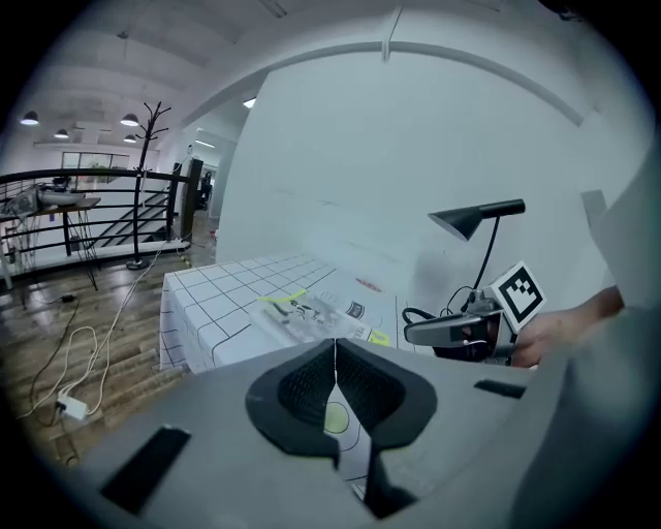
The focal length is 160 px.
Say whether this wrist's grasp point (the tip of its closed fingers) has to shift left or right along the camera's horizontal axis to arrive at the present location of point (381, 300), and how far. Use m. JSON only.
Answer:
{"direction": "right", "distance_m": 0.187}

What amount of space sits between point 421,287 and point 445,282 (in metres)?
0.106

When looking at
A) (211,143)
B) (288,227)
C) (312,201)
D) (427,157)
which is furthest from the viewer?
(211,143)

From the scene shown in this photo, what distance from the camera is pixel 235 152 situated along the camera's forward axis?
103.5 centimetres

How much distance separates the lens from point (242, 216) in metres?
1.049

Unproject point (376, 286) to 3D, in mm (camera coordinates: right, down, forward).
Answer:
(209, 109, 697)

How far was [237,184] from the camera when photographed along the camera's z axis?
105.2 centimetres

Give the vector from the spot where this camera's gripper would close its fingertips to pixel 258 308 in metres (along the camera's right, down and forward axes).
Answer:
(-0.172, 0.050, 0.220)

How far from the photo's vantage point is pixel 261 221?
3.161ft

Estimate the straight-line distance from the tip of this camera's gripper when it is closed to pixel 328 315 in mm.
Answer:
279

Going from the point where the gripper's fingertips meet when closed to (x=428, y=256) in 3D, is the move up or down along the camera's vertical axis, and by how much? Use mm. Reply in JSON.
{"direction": "up", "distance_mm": 81}

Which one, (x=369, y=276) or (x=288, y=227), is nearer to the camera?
(x=369, y=276)

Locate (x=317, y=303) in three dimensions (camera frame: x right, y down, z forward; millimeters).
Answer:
(-36, 108, 412)

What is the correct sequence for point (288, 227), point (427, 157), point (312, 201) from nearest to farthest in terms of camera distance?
point (427, 157), point (312, 201), point (288, 227)

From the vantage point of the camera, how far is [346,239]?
0.743 m

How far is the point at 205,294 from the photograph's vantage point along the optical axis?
0.980 feet

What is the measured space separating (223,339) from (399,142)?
36.06 inches

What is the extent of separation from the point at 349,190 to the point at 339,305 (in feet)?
1.776

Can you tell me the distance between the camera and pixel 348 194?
71.2 cm

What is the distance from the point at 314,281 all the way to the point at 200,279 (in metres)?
0.354

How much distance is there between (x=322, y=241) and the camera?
794mm

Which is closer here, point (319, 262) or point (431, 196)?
point (431, 196)

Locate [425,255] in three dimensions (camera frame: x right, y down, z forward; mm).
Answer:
(400, -32, 606)

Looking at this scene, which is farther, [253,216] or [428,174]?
[253,216]

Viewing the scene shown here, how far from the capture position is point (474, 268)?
0.521m

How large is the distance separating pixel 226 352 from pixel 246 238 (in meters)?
1.004

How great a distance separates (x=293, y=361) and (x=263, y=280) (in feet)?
1.372
